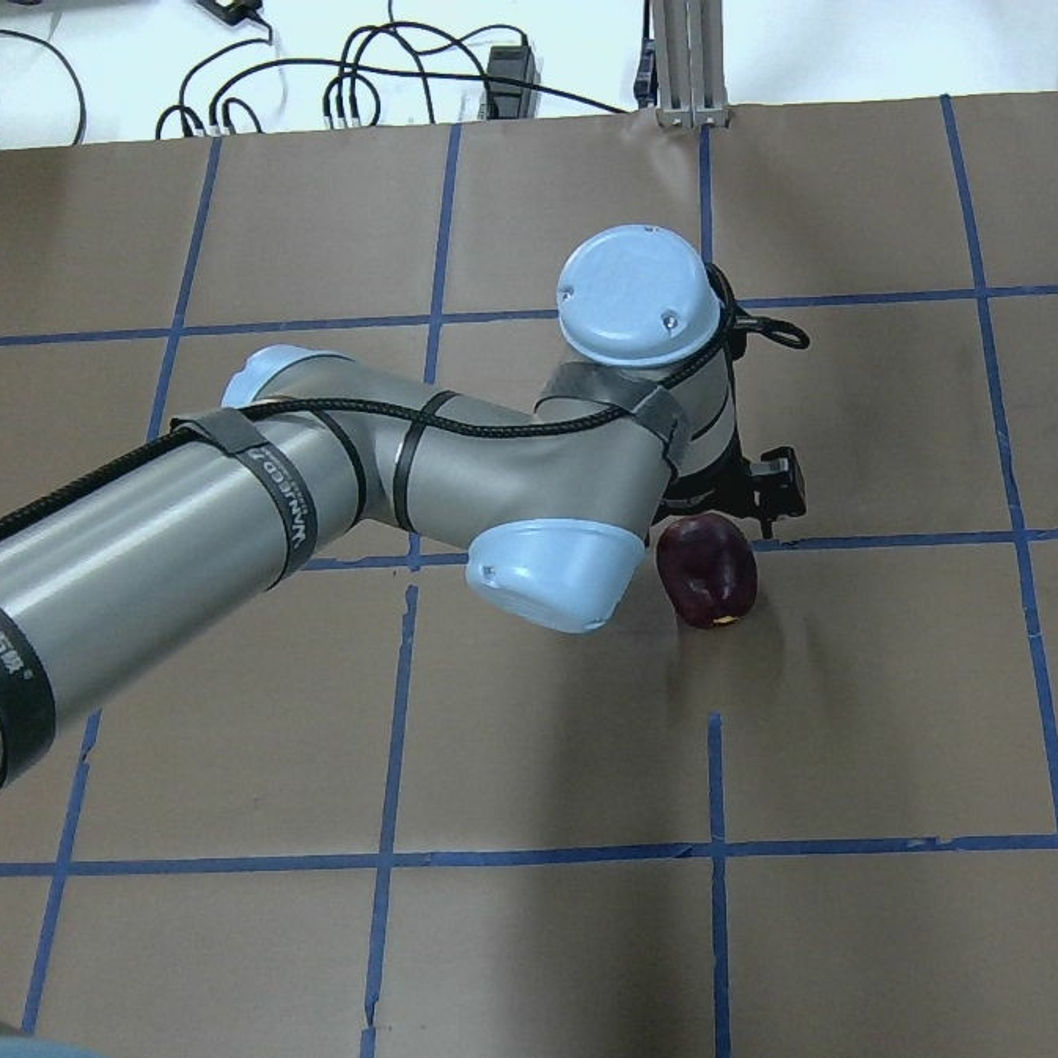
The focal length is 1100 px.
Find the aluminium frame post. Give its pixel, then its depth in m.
(692, 93), 1.030 m
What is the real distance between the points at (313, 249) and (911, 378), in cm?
56.9
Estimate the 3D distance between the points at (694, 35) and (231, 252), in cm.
47.4
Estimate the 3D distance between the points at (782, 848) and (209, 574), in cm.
48.0
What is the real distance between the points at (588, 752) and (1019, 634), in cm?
34.0
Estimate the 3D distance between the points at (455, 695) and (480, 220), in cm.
47.0
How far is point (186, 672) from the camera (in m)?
0.86
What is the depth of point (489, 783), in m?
0.81
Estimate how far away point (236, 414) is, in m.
0.49
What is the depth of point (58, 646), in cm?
36.7
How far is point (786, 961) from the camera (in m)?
0.75
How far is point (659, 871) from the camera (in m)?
0.78
